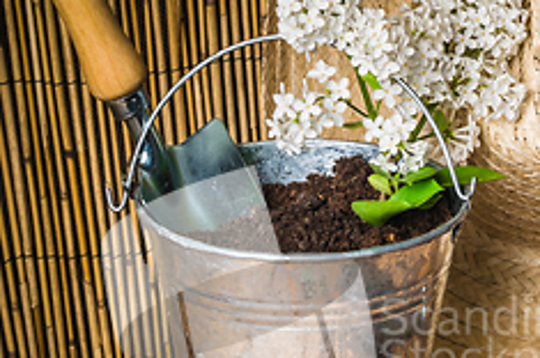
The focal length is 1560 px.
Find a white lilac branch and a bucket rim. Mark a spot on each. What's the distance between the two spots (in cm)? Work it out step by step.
White lilac branch: at (380, 42), depth ≈ 78.2 cm
Bucket rim: at (309, 255), depth ≈ 76.6 cm
Gap in the image plane ≈ 11.3 cm
Depth gap = 78.2 - 76.6 = 1.6 cm
Total distance = sqrt(gap in the image plane^2 + depth gap^2) = sqrt(11.3^2 + 1.6^2) = 11.4 cm
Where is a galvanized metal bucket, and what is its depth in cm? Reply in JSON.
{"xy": [299, 340], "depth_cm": 80.0}
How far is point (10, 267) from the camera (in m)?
0.973
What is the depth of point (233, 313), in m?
0.798
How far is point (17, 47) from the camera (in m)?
0.924
